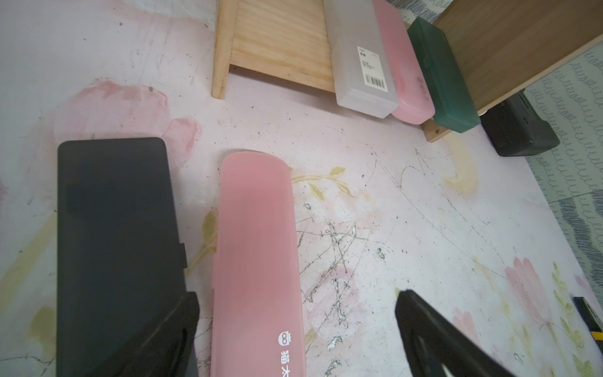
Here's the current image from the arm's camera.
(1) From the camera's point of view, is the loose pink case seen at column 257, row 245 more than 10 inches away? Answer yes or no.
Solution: No.
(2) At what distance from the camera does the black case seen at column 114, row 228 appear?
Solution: 5.9 inches.
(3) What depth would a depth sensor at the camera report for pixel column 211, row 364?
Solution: 5.9 inches.
